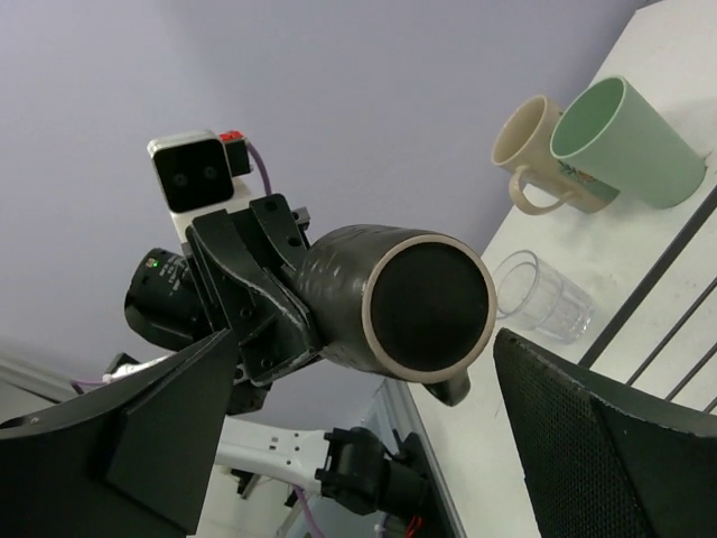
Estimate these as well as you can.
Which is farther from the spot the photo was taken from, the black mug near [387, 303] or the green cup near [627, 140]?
the green cup
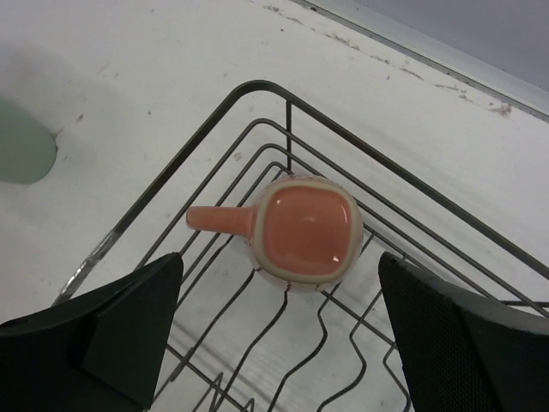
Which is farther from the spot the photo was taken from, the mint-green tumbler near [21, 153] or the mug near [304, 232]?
the mint-green tumbler
